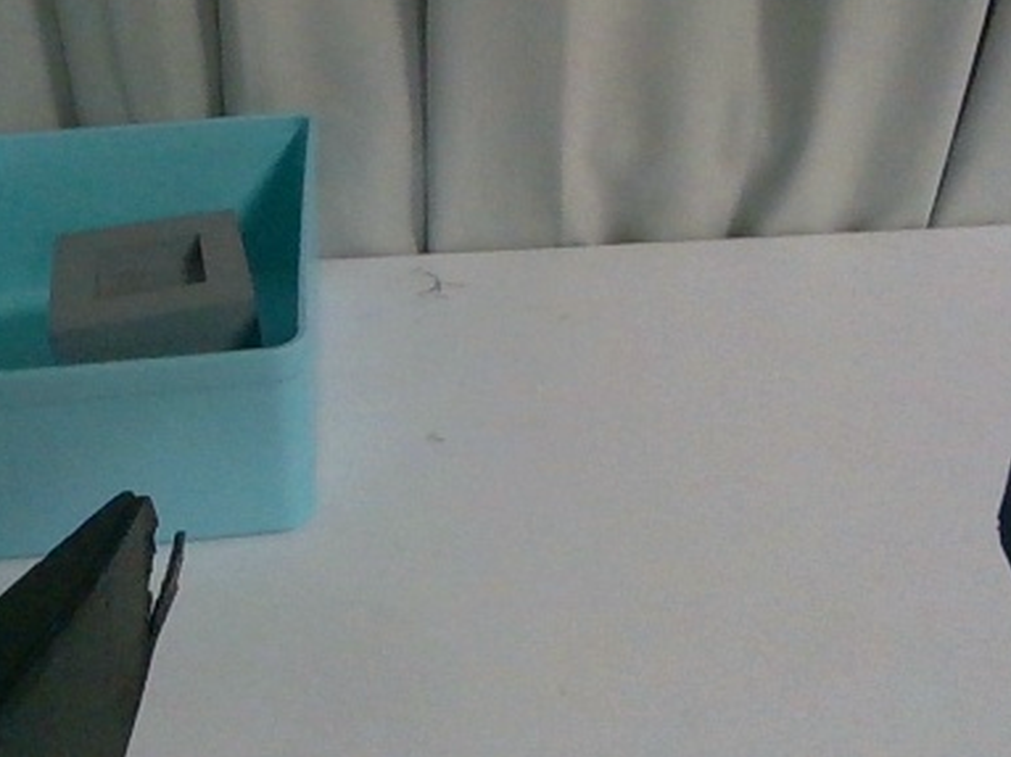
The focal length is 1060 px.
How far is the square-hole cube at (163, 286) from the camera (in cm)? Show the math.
Physical size ≈ 8.7 cm
Opposite edges: (51, 299), (251, 277)
Size in the image = √((251 - 51)² + (299 - 277)²) = 201 px
Depth = focal length · physical size / size in the image = 1060 · 8.7 / 201 = 45.9 cm
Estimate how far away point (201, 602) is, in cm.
42.3
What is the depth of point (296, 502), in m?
0.444
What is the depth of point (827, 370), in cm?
54.2
